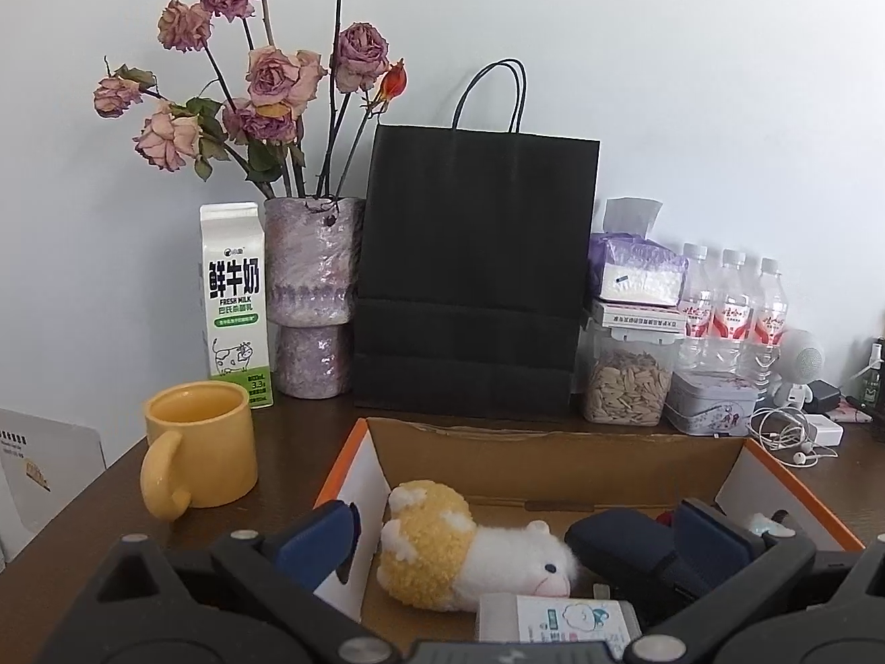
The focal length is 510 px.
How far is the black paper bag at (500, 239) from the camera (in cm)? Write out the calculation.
Physical size ≈ 24.8 cm
Edge pixels: (363, 225), (586, 248)
Apparent size = √((586 - 363)² + (248 - 225)²) = 224 px
Depth = focal length · physical size / apparent size = 510 · 24.8 / 224 = 56.5 cm
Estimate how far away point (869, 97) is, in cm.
58.3
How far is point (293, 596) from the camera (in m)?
0.07
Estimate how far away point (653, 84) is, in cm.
58.2
